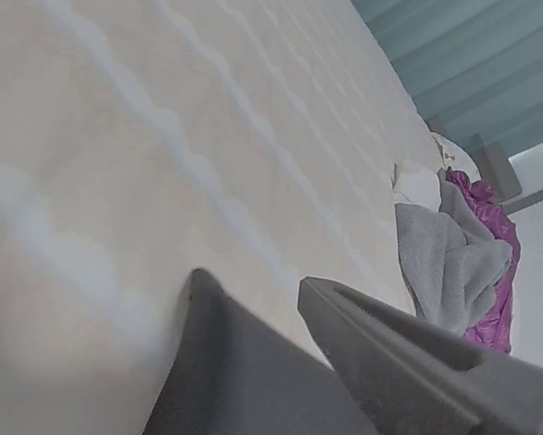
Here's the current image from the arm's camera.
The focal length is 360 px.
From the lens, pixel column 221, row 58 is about 22.0 centimetres away.
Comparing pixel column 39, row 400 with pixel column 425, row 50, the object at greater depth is pixel column 425, row 50.
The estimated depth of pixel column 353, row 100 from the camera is 48.3 centimetres.
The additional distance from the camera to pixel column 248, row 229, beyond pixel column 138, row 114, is 4.9 centimetres.
